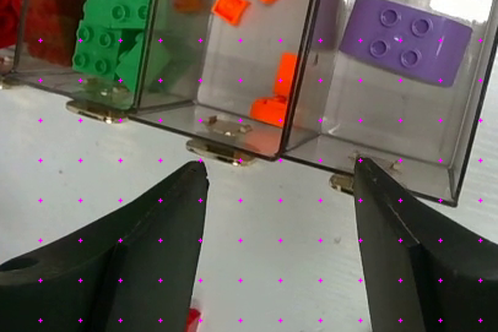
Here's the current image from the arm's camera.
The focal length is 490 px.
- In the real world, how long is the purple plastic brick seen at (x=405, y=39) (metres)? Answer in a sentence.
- The longest visible dimension of the purple plastic brick seen at (x=405, y=39) is 0.060 m.
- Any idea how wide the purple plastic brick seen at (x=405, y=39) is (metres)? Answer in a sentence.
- A grasp on the purple plastic brick seen at (x=405, y=39) requires a jaw opening of about 0.032 m.
